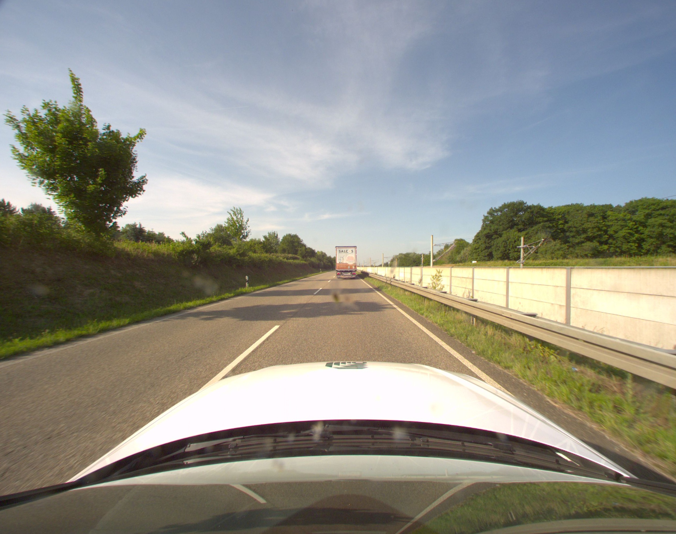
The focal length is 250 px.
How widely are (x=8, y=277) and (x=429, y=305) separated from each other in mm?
13370

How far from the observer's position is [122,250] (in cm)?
1328

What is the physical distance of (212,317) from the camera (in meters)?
7.70

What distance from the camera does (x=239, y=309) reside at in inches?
362

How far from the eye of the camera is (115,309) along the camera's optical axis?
932 centimetres

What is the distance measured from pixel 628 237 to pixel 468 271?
89.4 m

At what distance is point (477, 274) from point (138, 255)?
25.2 metres

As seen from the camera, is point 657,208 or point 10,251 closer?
point 10,251

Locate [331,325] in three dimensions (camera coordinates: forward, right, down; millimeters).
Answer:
(6520, -291, 1530)

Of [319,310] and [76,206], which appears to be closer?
[319,310]

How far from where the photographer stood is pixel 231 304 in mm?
10735

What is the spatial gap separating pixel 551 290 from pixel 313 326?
15.1 m

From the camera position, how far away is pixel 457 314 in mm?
7198

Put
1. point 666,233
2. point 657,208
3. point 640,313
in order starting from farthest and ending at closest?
1. point 657,208
2. point 666,233
3. point 640,313

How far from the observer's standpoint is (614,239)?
76.8 m

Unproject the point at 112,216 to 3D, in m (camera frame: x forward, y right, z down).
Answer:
(12.44, -11.34, -2.38)

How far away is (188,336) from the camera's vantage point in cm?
563

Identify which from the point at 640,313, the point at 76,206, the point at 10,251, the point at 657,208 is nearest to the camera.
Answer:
the point at 10,251

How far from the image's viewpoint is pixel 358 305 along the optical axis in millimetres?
10114

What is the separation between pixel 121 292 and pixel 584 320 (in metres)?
21.4

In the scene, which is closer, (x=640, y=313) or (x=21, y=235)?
(x=21, y=235)

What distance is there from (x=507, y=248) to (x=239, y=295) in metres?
83.1

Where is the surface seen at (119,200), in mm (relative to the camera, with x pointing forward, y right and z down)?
(12219, -10799, -3119)
